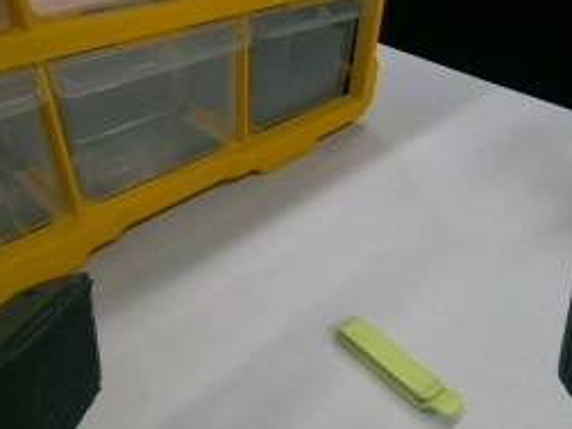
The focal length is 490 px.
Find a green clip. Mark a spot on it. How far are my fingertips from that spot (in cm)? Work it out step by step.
Where the fingertips would meet: at (319, 294), depth ≈ 11.4 cm
Green clip: at (418, 387), depth ≈ 21.3 cm
Ahead = object depth - fingertip depth = 21.3 - 11.4 = 9.9 cm
Right of the fingertips ≈ 5.2 cm
Down from the fingertips ≈ 4.7 cm
Straight-line distance = sqrt(ahead^2 + right^2 + down^2) = sqrt(9.9^2 + 5.2^2 + 4.7^2) = 12.1 cm
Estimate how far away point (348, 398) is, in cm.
22.0
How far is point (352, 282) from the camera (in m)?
0.275
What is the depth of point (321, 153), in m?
0.379
